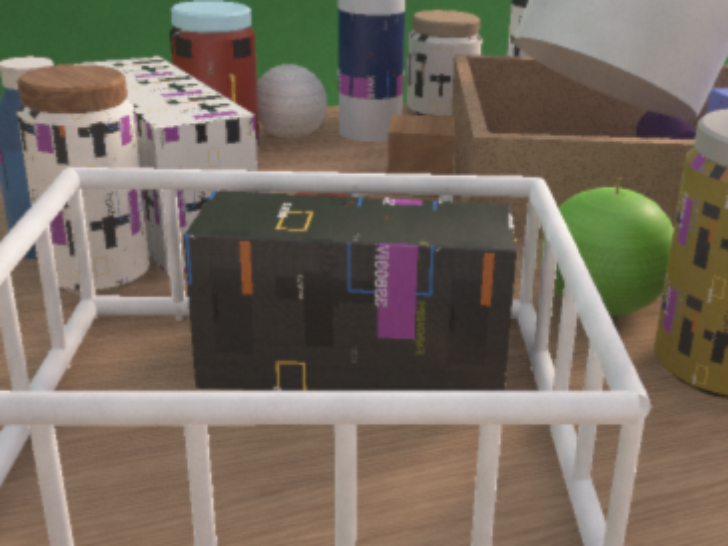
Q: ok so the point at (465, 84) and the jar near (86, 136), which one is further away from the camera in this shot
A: the point at (465, 84)
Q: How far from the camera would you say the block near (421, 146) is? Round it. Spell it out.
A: seventy-four centimetres
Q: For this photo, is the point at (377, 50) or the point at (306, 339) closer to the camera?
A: the point at (306, 339)
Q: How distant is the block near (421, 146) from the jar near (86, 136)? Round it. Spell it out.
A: twenty-eight centimetres
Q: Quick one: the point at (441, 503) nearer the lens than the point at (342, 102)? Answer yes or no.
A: yes
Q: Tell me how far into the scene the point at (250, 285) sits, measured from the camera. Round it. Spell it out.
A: forty-seven centimetres
